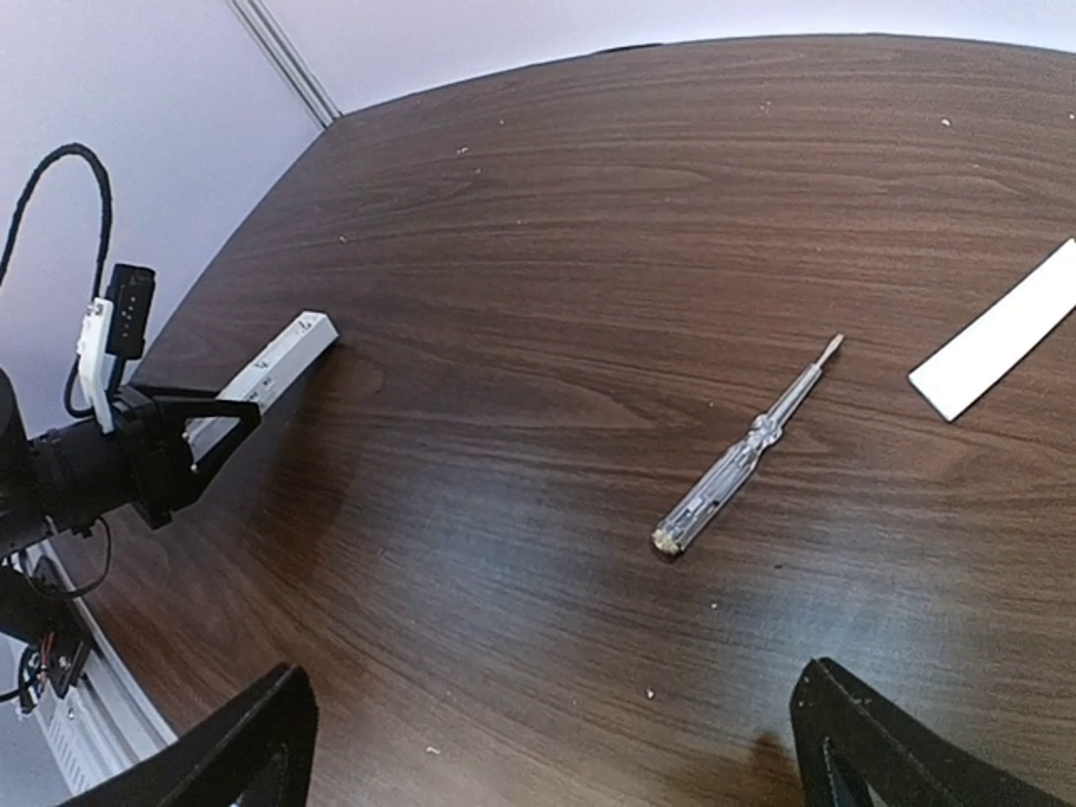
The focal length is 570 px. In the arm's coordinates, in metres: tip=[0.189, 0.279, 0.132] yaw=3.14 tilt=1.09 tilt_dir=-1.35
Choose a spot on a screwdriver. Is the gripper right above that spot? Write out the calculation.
Screwdriver: at (730, 471)
Going straight down, the gripper lands at: (689, 727)
Offset right in the picture: about 0.030 m
Offset up in the picture: about 0.102 m
Picture right, in the arm's axes = (cos(yaw), sin(yaw)) = (cos(3.14), sin(3.14)) = (-1.000, 0.002)
Picture up, in the arm's axes = (-sin(yaw), cos(yaw)) = (-0.002, -1.000)
Move = offset right * picture right + offset up * picture up = 0.030 * (-1.000, 0.002) + 0.102 * (-0.002, -1.000) = (-0.030, -0.102) m
Goal = tip + move = (0.189, 0.279) + (-0.030, -0.102) = (0.159, 0.177) m
Distance to move = sqrt((-0.030)^2 + (-0.102)^2) = 0.106 m
Lined up (within 0.02 m)? 0.106 >= 0.02, so no
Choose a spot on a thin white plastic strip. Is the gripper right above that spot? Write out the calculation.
Thin white plastic strip: at (987, 348)
Going straight down, the gripper lands at: (689, 727)
Offset right in the picture: about 0.168 m
Offset up in the picture: about 0.131 m
Picture right, in the arm's axes = (cos(yaw), sin(yaw)) = (cos(3.14), sin(3.14)) = (-1.000, 0.002)
Picture up, in the arm's axes = (-sin(yaw), cos(yaw)) = (-0.002, -1.000)
Move = offset right * picture right + offset up * picture up = 0.168 * (-1.000, 0.002) + 0.131 * (-0.002, -1.000) = (-0.168, -0.131) m
Goal = tip + move = (0.189, 0.279) + (-0.168, -0.131) = (0.021, 0.148) m
Distance to move = sqrt((-0.168)^2 + (-0.131)^2) = 0.213 m
Lined up (within 0.02 m)? 0.213 >= 0.02, so no
